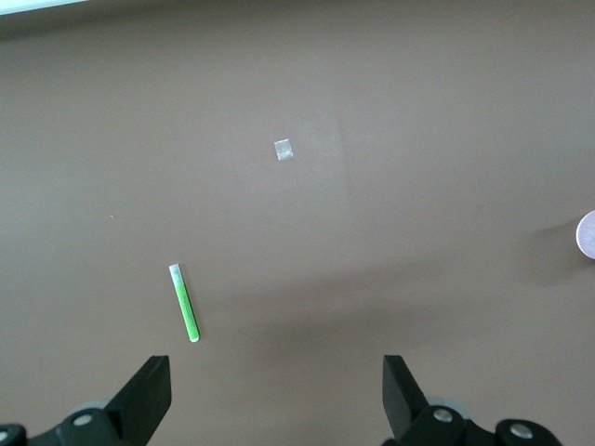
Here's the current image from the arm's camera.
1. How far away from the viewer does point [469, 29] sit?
The camera is 54.6 cm from point [469, 29].
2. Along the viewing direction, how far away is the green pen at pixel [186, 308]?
Roughly 59.2 cm.
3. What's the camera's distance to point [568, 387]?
57.4 cm or so.
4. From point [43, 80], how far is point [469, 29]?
Around 68.2 cm, point to point.
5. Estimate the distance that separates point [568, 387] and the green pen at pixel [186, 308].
roughly 63.1 cm
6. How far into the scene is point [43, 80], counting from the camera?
Point [43, 80] sits about 58.2 cm away.
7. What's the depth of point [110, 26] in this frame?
That's 57.1 cm.
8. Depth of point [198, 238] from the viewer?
It's about 58.8 cm away.
